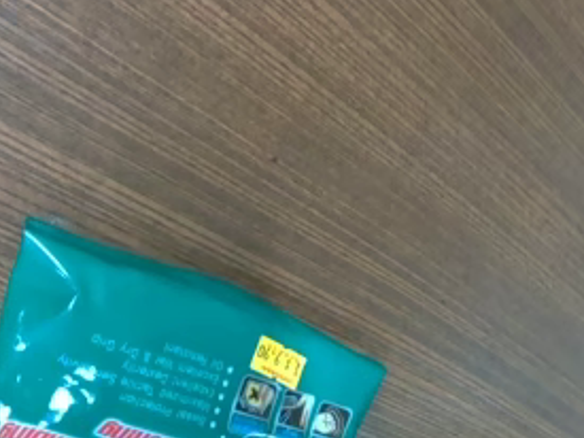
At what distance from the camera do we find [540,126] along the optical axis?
0.316 m

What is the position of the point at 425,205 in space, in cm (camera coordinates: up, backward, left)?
(0.6, -28.6, -5.6)

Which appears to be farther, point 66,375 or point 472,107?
point 472,107

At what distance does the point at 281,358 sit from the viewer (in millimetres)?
239

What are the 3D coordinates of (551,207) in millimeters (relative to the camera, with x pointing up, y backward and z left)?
(6, -324, -125)

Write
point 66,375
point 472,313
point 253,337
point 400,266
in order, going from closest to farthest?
point 66,375 → point 253,337 → point 400,266 → point 472,313

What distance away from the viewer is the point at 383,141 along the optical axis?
27.3 centimetres

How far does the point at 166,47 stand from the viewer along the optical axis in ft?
0.754

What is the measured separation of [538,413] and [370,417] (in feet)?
0.352

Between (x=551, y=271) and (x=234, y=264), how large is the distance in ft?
0.554

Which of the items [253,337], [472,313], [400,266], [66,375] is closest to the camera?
[66,375]

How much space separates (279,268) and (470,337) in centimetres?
10.5

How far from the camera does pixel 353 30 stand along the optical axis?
0.263 meters

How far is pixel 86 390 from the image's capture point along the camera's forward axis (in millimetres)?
210

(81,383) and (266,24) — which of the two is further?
(266,24)

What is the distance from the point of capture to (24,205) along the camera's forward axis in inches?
8.37

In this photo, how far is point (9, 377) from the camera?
0.203 metres

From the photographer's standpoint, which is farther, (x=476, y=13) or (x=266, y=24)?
(x=476, y=13)

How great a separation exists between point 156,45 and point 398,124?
0.099 metres

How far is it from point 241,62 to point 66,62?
5.6cm

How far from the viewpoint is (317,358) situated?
24.8 centimetres

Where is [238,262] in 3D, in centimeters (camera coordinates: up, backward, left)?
(-1.6, -24.8, 1.8)

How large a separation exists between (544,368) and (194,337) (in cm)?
19.7
